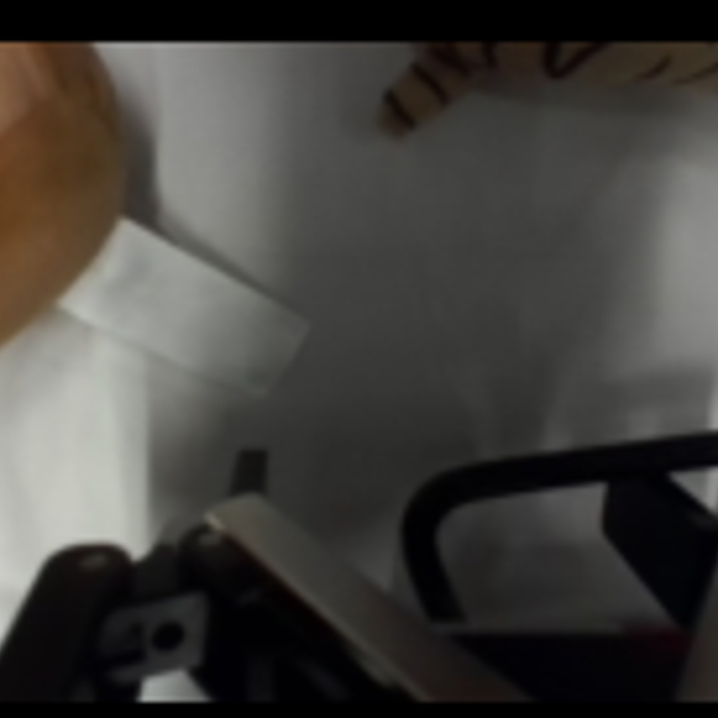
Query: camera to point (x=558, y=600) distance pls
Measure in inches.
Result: approx. 7 in
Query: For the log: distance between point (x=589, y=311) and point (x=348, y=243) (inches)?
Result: approx. 3 in
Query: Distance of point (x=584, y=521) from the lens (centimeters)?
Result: approx. 19 cm
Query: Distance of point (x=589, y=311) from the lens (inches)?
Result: approx. 7 in
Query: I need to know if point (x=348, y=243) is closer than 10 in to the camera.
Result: yes
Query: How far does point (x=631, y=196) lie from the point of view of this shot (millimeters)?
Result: approx. 177 mm
